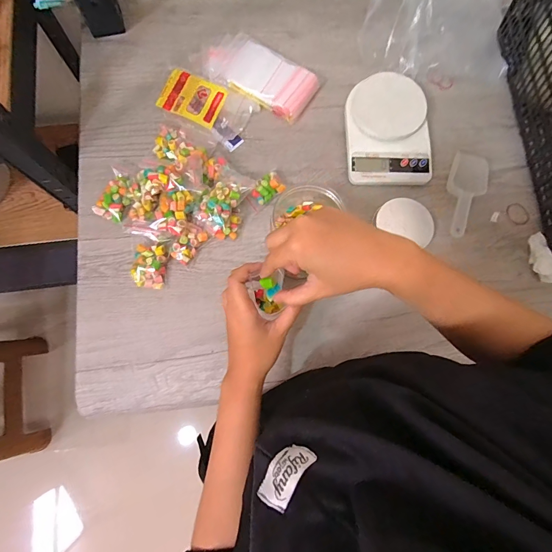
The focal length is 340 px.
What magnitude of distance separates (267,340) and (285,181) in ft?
0.923

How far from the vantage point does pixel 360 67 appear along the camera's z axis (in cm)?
57.6

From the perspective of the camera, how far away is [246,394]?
0.340m

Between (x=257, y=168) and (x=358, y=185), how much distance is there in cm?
16.0

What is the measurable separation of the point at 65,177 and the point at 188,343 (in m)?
0.337

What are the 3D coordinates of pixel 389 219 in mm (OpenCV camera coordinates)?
(168, -84, 501)

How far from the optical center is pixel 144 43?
1.883ft

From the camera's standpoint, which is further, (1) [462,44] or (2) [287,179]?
(1) [462,44]

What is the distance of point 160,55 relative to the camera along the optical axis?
56.8cm

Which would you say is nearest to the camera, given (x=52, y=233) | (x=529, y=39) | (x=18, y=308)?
(x=529, y=39)

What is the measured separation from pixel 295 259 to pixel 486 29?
644 millimetres

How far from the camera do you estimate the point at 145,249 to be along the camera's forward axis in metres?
0.475

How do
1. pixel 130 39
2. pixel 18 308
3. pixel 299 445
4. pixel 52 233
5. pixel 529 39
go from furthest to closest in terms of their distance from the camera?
pixel 18 308 > pixel 52 233 > pixel 130 39 > pixel 529 39 > pixel 299 445

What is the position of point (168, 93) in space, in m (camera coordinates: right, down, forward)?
(-0.171, -0.291, 0.538)

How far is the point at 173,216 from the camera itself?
0.465m

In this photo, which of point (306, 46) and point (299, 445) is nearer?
point (299, 445)

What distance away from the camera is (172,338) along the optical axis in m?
0.466

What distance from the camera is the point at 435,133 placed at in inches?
22.24

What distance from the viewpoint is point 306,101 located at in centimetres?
55.2

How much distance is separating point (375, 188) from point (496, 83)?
29.8cm

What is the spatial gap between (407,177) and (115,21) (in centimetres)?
54.8

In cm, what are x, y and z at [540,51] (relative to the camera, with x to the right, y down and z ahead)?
(37.7, -31.9, 48.3)

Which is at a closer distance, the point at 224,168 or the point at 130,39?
the point at 224,168
